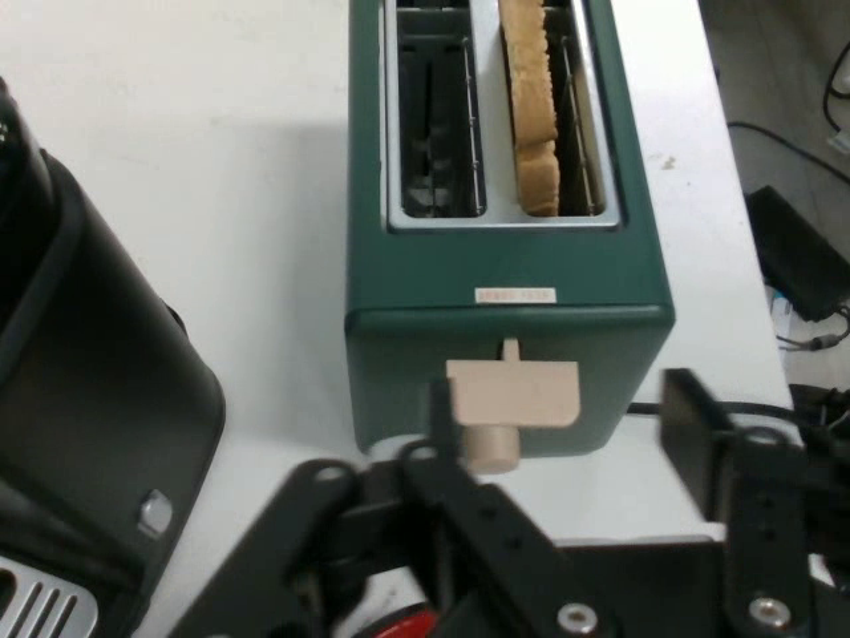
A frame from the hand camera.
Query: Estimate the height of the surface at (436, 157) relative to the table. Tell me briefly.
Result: Its height is 0.073 m.
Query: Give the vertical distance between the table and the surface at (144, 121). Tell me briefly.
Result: Its height is 0.000 m.
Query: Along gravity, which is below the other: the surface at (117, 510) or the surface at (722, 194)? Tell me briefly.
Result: It's the surface at (722, 194).
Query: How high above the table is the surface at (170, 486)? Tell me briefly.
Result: It's 0.039 m up.
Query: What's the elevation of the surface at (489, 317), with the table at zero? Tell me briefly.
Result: It's 0.155 m up.
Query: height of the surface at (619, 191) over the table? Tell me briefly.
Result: It's 0.152 m up.
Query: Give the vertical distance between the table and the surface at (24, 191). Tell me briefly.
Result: Its height is 0.209 m.
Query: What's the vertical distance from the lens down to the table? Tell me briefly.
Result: It's 0.411 m up.
